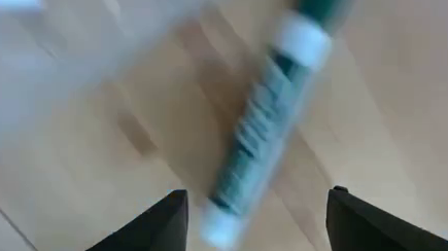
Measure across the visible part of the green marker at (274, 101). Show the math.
Actual span ≈ 2.2 cm
Opposite edges: (251, 91), (299, 112)
Span in the image = √((299 − 251)² + (112 − 91)²) = 52 px
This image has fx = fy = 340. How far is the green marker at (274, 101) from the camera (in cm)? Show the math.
Distance from the camera = focal length × actual span / span in the image = 340 × 2.2 / 52 = 14.4 cm
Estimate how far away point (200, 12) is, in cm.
12.8
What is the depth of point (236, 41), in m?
0.130
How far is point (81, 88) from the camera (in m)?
0.140
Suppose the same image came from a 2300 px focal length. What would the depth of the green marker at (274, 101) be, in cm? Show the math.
Distance from the camera = focal length × actual span / span in the image = 2300 × 2.2 / 52 = 97.3 cm
